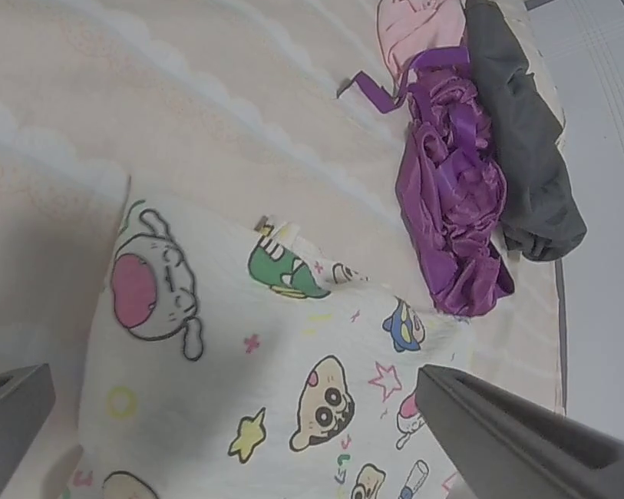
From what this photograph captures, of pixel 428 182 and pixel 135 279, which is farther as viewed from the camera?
pixel 428 182

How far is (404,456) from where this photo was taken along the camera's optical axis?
251 mm

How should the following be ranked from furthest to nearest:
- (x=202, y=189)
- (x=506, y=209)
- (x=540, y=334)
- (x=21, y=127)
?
1. (x=540, y=334)
2. (x=506, y=209)
3. (x=202, y=189)
4. (x=21, y=127)

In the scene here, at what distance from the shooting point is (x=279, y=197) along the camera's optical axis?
0.798 ft

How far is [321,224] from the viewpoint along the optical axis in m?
0.272

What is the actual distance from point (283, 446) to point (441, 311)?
0.891ft

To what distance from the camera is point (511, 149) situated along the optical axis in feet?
1.375

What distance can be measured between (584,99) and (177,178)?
50.76 inches

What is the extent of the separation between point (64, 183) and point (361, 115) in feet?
0.839

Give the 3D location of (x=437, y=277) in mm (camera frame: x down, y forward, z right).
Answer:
(28, 386, 120)

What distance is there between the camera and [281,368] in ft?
0.573

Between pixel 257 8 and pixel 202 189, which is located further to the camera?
pixel 257 8

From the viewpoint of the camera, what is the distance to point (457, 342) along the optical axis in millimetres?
318

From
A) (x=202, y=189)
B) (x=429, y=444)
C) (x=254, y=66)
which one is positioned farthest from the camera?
(x=429, y=444)

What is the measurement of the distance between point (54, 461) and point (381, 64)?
1.365ft

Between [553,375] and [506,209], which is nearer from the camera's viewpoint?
[506,209]

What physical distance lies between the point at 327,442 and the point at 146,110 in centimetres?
18.7

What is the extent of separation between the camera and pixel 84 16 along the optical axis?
0.488ft

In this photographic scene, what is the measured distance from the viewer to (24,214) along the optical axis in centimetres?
12.9

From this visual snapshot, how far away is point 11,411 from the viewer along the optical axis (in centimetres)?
6.8

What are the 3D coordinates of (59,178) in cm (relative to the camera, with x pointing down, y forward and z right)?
(-2.7, 14.1, -10.3)

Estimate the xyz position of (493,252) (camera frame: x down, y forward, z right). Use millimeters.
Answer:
(8, 469, 216)

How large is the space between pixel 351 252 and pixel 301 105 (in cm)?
11.2
